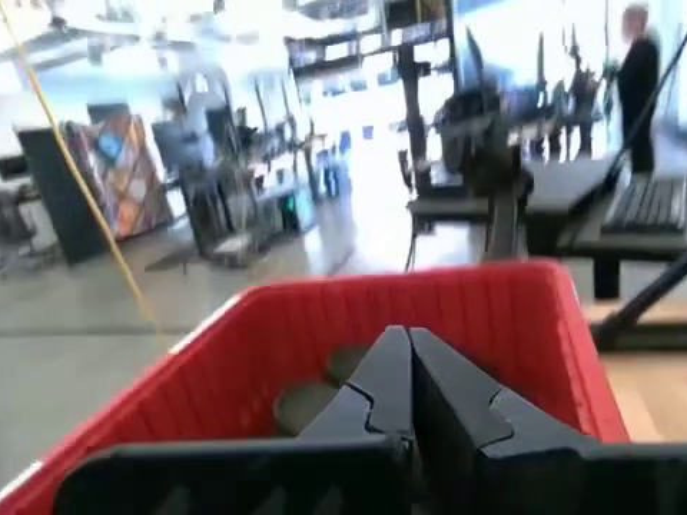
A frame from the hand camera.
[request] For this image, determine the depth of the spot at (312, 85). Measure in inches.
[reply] 203 inches
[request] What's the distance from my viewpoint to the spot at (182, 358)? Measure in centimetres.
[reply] 47 centimetres
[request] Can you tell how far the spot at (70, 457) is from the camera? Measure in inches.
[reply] 13 inches
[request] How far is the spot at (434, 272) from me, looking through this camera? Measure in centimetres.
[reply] 58 centimetres
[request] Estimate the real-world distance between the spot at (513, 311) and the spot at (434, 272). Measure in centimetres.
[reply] 11 centimetres
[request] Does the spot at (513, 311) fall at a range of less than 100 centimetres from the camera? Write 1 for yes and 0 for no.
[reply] 1
